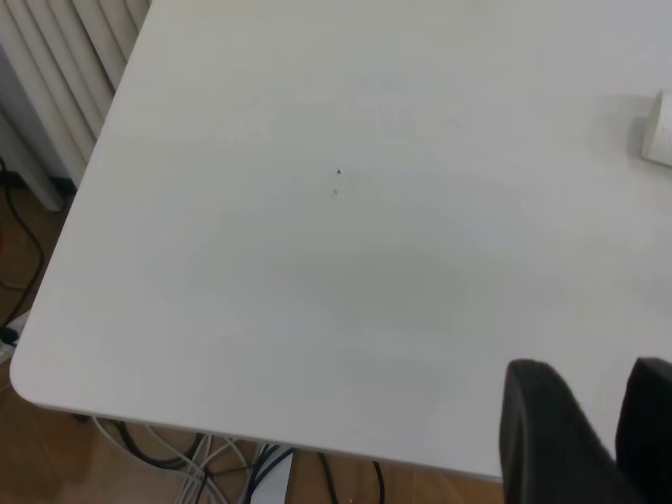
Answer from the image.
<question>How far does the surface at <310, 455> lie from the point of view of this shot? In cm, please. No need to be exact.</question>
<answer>154</answer>
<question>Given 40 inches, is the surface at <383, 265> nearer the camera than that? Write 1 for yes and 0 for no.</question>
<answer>1</answer>
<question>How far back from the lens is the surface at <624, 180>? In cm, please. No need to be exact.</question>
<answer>56</answer>
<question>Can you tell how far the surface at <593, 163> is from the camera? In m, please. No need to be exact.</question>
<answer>0.57</answer>
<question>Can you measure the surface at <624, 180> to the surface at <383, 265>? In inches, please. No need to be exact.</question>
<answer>9</answer>
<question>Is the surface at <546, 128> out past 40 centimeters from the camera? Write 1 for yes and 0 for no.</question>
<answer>1</answer>
